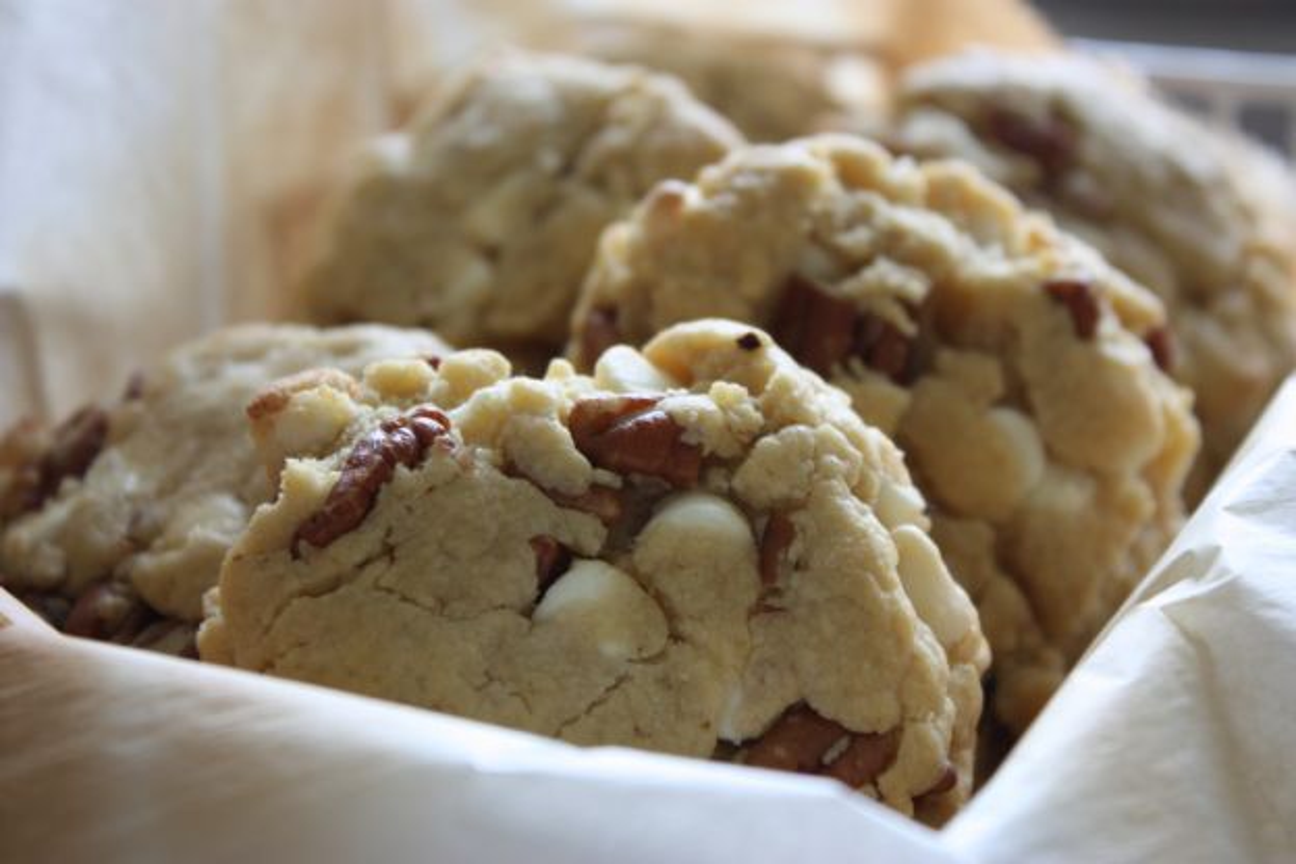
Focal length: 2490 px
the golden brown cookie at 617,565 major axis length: 70 mm
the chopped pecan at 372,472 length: 19 mm
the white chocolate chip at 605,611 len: 12 mm
